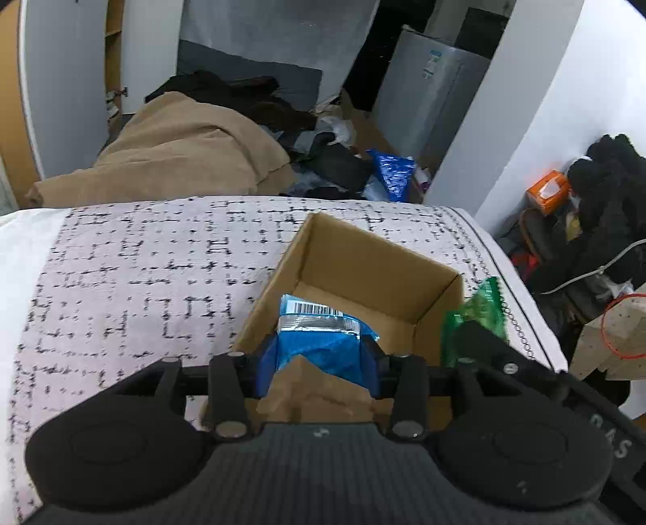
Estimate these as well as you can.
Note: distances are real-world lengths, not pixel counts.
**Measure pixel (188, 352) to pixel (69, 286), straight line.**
Roughly 16.4 cm

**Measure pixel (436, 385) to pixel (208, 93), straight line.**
Roughly 141.3 cm

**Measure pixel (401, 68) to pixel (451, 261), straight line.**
Roughly 121.3 cm

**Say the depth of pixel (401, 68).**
Roughly 114.7 cm

